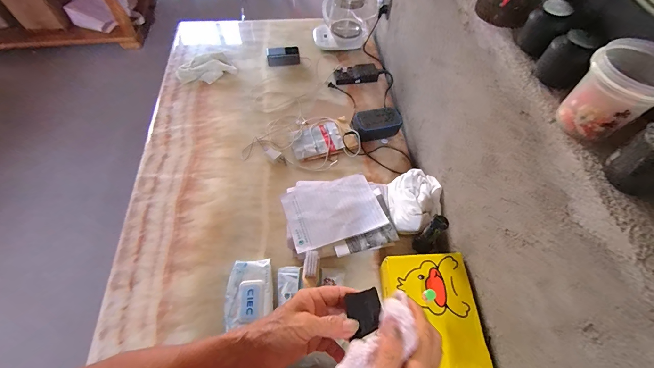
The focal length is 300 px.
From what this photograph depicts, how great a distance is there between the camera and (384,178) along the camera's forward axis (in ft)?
3.130

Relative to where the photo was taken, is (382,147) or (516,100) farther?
(382,147)

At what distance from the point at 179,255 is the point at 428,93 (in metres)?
0.834

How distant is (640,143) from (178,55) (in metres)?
1.447

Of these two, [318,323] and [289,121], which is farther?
[289,121]

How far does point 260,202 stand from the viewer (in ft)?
2.929

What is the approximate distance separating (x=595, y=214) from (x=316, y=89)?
3.065 feet

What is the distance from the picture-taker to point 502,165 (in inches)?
22.49

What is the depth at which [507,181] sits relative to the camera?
1.830 ft

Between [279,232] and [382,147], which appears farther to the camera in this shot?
[382,147]

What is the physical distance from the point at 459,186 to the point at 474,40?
0.325m

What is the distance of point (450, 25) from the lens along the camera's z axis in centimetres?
72.5

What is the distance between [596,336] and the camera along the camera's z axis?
15.73 inches

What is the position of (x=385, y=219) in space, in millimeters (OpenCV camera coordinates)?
(159, 97, 818)

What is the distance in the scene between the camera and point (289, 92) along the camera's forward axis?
1131 mm

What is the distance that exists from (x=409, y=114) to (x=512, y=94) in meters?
0.509

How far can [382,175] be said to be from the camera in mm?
959

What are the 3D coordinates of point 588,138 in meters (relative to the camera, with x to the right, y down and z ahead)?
(0.364, -0.063, 0.417)

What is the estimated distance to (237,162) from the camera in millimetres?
958

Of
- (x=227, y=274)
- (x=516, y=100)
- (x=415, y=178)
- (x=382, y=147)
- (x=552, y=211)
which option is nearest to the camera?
(x=552, y=211)

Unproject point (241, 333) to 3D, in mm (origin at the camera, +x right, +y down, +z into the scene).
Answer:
(-88, 154, 309)

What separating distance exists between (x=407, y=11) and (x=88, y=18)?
1972 mm

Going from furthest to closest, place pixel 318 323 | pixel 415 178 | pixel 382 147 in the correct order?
pixel 382 147, pixel 415 178, pixel 318 323
